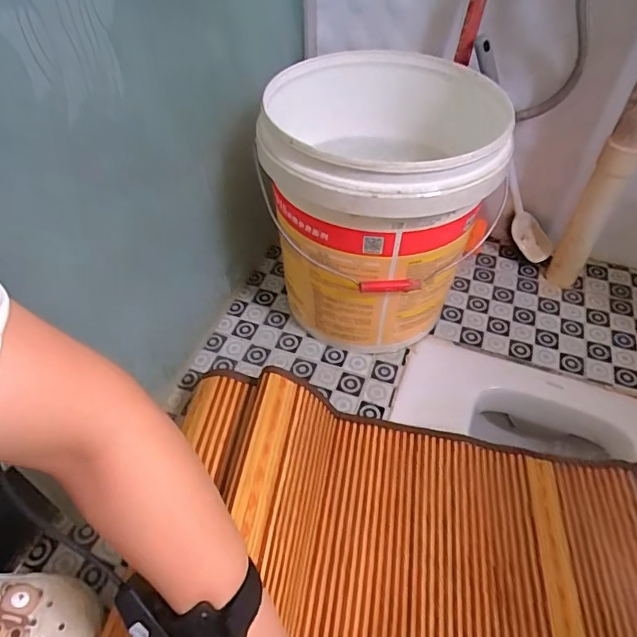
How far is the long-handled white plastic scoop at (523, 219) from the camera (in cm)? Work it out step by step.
Endpoints: (474, 40), (541, 263)
True size: about 35.4 cm
Size in the image = sqrt((541 - 474)^2 + (263 - 40)^2) = 233 px
Focal length: about 480 px
Distance = focal length * true size / size in the image = 480 * 35.4 / 233 = 72.9 cm
